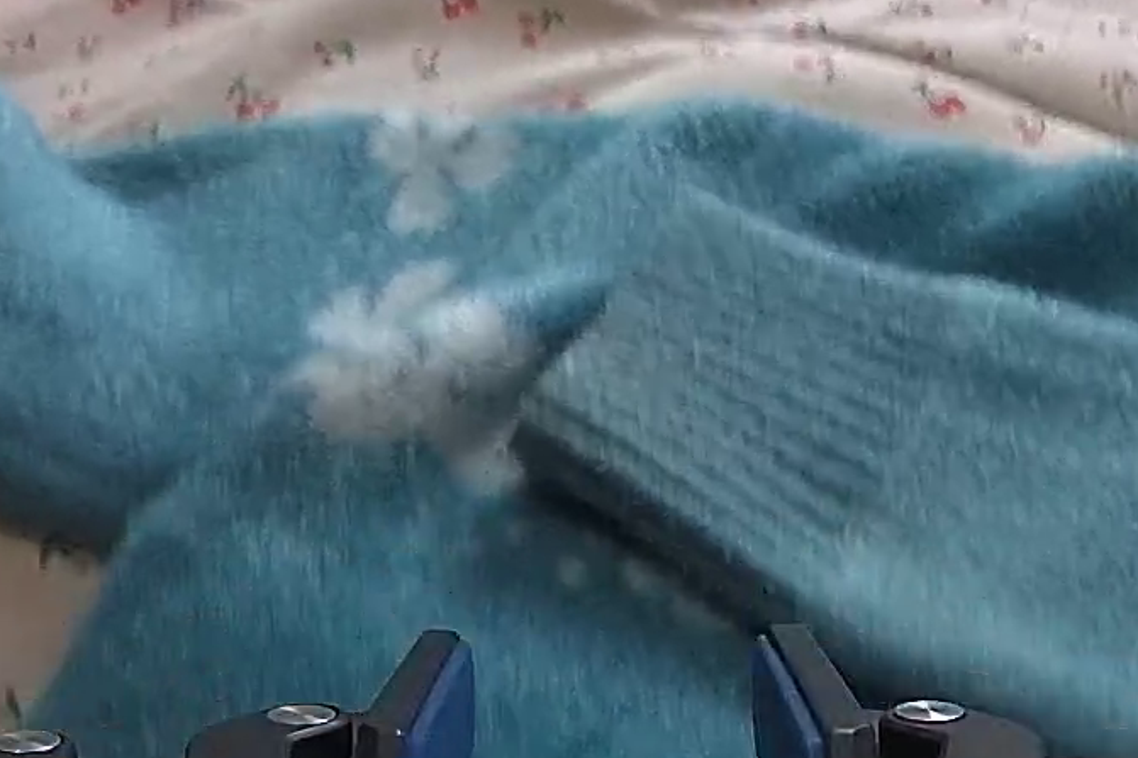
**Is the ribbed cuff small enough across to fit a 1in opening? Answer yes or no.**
no

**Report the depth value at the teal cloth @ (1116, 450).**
roughly 8.9in

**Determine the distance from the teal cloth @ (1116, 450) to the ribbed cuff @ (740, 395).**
roughly 2.9in

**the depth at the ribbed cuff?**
roughly 9.2in

